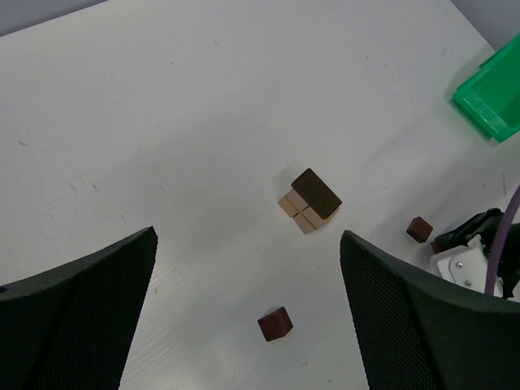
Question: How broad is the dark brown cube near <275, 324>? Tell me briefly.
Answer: 0.038 m or so.

